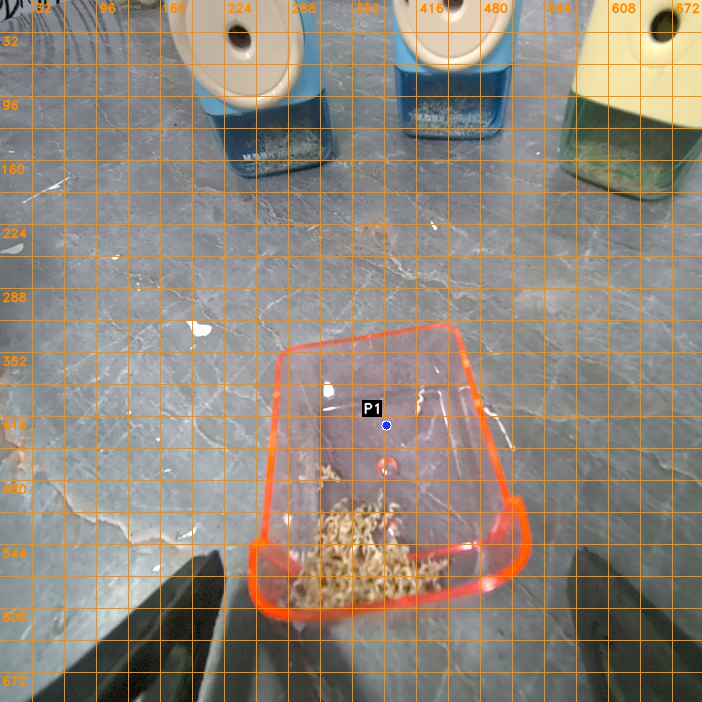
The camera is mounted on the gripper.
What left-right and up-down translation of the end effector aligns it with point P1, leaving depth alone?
To point right at point P1, I need to shift 0.1 inches left and 0.5 inches up.
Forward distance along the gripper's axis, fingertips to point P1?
The gripper's remaining advance to be level with point P1 is 1.5 inches.
